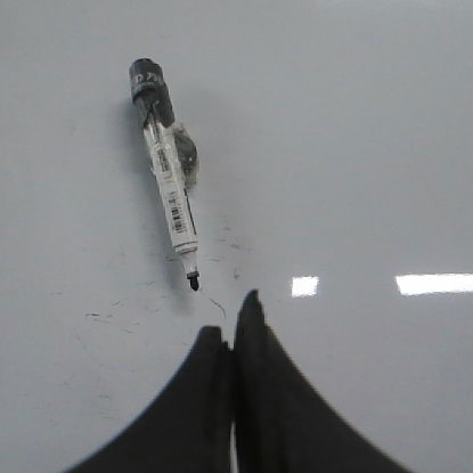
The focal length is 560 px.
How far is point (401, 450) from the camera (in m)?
0.311
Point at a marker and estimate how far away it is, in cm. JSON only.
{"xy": [172, 149], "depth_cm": 32.1}
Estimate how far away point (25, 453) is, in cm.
31.6
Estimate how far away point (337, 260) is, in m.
0.331
